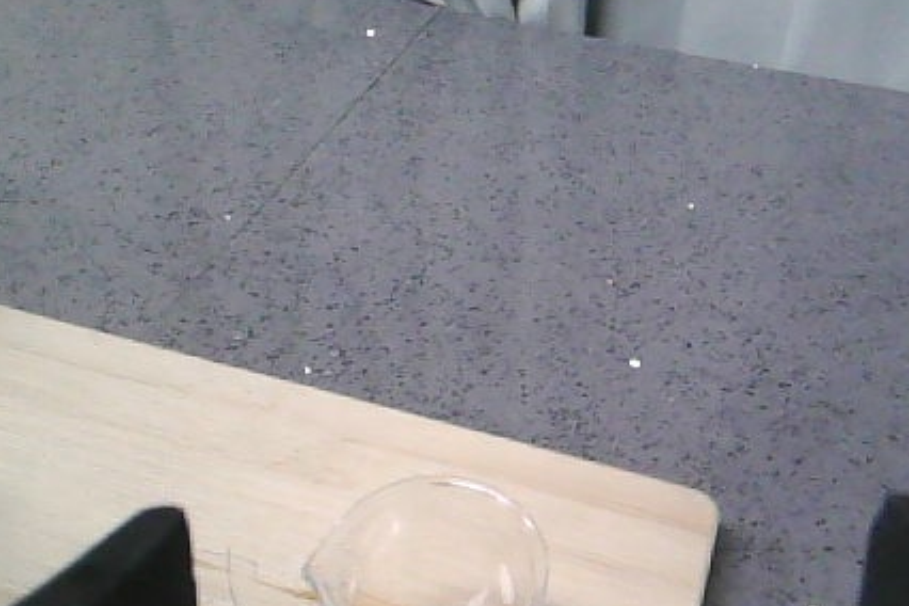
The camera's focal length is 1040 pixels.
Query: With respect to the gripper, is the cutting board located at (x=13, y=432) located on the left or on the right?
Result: The cutting board is positioned to the gripper's left.
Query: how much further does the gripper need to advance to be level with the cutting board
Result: The fingertips would draw even with the cutting board after a forward move of 19.2 cm.
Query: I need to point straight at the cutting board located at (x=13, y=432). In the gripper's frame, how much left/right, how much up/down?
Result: The sideways and vertical offset from the gripper's axis to the cutting board located at (x=13, y=432) is 16.1 cm left and 8.3 cm down.
